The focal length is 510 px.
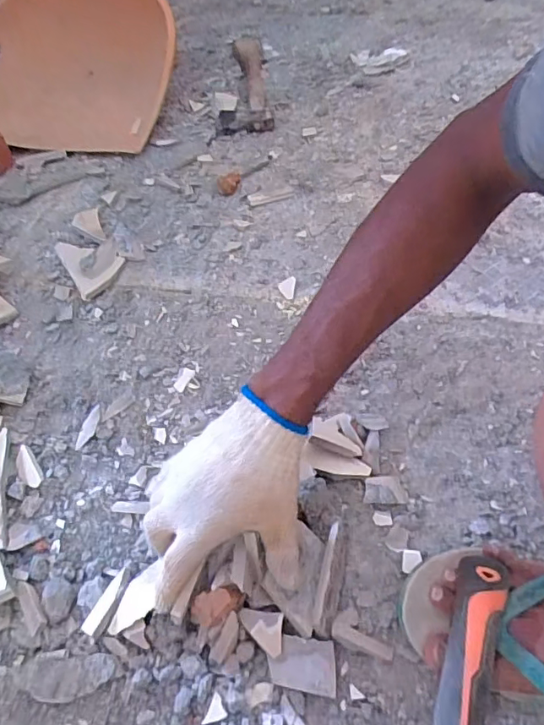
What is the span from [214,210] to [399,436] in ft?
1.452

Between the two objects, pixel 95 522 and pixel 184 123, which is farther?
pixel 184 123

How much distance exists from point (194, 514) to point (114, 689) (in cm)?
17.0

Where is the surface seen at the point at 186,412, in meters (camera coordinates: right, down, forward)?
(-0.098, 0.057, 0.583)

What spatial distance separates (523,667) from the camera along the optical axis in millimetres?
398

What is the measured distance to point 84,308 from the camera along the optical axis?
2.186 feet

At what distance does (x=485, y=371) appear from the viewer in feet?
2.030

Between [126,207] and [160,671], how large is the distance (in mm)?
616

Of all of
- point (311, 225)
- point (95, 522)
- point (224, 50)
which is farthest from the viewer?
point (224, 50)

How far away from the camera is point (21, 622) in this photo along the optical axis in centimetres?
45.6

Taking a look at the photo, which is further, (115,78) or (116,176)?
(115,78)

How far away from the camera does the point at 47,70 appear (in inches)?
35.43

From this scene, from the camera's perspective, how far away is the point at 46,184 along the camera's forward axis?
79.7 cm

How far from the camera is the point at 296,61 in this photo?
101.2 cm

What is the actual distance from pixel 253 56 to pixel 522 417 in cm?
85.6

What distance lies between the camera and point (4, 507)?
0.511 m

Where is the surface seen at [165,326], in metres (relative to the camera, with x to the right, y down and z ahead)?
(-0.137, -0.046, 0.659)

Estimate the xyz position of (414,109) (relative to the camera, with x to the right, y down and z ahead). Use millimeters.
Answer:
(267, -475, 967)

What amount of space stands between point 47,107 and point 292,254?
1.952 feet

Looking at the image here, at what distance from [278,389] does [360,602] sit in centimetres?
22.1

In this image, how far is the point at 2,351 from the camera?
2.002 feet

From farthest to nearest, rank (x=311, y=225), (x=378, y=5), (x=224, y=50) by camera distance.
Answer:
(x=378, y=5) → (x=224, y=50) → (x=311, y=225)

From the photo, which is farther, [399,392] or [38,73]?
[38,73]
